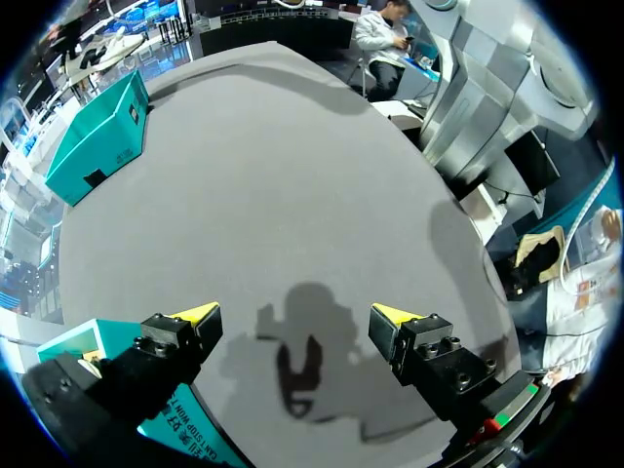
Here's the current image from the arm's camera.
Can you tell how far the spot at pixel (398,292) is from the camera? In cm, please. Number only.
28.9
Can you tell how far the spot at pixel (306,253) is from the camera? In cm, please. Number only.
30.5
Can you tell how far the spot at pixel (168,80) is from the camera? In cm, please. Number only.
52.7
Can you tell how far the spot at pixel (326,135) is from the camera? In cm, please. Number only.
40.4
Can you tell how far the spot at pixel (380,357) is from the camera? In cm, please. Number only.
24.9
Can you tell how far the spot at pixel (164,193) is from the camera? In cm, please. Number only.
32.8
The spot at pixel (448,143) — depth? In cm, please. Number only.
54.6
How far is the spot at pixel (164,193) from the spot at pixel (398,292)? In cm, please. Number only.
45.1
